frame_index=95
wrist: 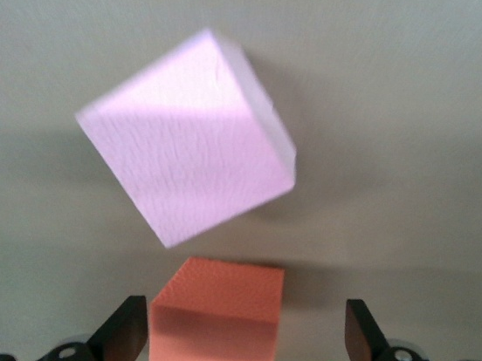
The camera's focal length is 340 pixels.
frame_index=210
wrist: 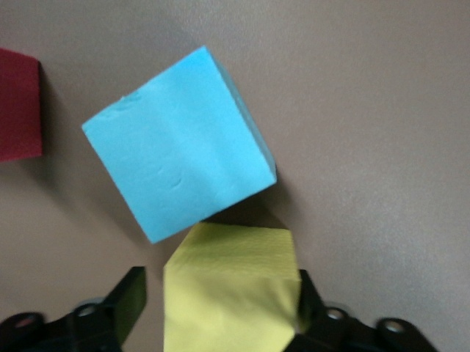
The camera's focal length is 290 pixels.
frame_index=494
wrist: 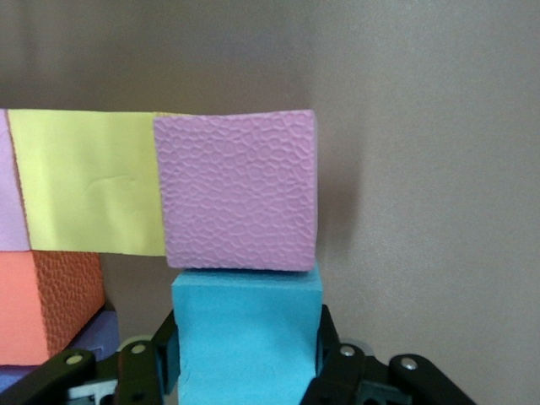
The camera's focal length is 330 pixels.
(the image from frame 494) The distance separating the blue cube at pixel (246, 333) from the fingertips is 3.5 centimeters.
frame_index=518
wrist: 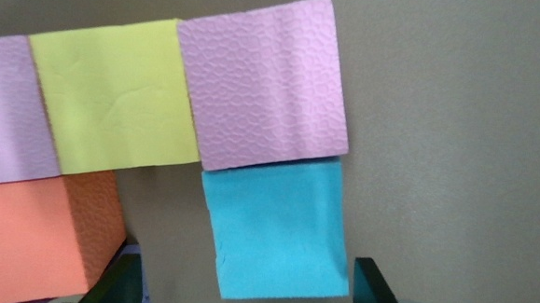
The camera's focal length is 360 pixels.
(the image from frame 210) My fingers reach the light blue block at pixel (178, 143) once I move 1.3 centimeters to the left, 8.1 centimeters up and 4.6 centimeters back.
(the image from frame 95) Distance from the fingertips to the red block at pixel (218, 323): 2.1 centimeters.
